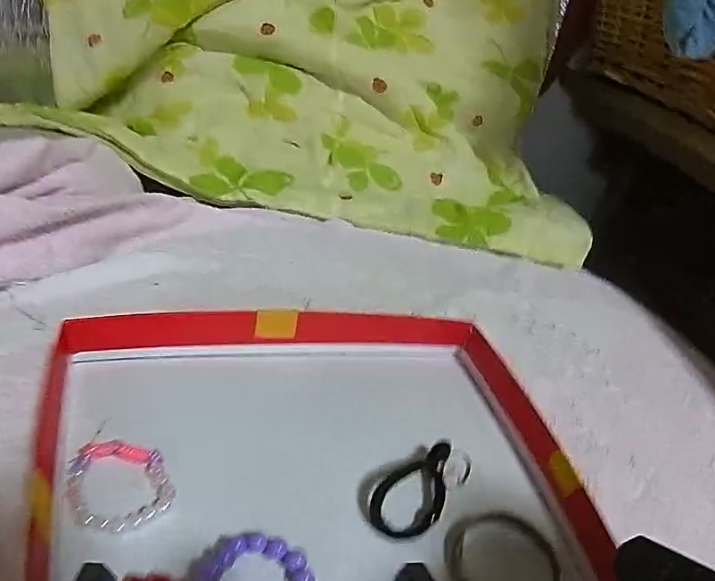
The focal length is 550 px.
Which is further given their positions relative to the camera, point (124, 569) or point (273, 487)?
point (273, 487)

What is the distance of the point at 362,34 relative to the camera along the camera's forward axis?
0.711 meters

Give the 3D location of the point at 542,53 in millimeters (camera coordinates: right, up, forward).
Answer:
(305, 392, 789)

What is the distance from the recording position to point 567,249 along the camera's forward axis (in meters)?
0.650

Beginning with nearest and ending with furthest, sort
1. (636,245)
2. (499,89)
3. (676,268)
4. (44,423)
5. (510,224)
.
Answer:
(44,423)
(510,224)
(499,89)
(676,268)
(636,245)

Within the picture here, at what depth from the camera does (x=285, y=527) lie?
22.2cm

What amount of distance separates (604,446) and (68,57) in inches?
29.35

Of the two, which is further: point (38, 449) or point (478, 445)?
point (478, 445)

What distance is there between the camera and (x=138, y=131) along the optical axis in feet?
2.096

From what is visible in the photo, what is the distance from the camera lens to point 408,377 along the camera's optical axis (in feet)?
1.113

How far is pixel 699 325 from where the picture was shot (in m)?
0.868

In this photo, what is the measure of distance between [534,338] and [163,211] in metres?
0.343

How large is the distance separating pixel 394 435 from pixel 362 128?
1.617 feet

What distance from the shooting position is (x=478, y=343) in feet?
1.184

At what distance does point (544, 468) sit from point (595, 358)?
0.213m

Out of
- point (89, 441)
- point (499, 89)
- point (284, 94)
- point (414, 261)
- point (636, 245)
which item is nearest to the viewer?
point (89, 441)

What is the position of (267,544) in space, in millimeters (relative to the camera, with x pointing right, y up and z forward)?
(-36, -105, 207)

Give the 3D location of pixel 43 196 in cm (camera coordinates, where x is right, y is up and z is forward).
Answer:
(-24.4, 8.9, 38.6)

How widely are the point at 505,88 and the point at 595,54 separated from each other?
155mm

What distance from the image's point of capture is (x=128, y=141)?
1.723 feet

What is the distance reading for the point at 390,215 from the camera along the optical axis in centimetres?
59.2

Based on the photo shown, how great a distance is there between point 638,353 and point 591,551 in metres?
0.323

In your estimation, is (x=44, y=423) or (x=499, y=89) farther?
(x=499, y=89)
